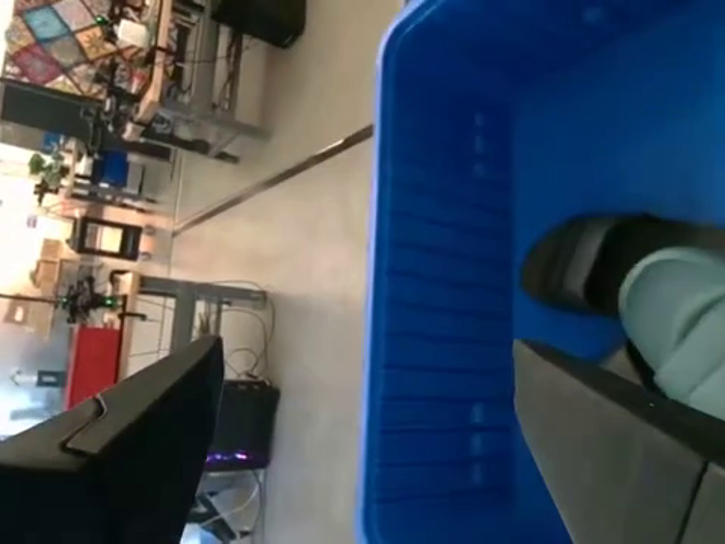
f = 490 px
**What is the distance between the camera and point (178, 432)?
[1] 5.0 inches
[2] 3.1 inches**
[2]

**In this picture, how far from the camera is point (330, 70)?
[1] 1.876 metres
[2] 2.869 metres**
[2]

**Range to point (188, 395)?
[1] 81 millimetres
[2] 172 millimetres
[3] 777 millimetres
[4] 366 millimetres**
[1]

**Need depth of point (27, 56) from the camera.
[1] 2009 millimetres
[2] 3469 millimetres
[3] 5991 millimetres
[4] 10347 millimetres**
[2]

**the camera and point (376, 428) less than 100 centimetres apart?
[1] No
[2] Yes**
[2]

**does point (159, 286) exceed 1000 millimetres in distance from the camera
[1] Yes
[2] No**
[1]

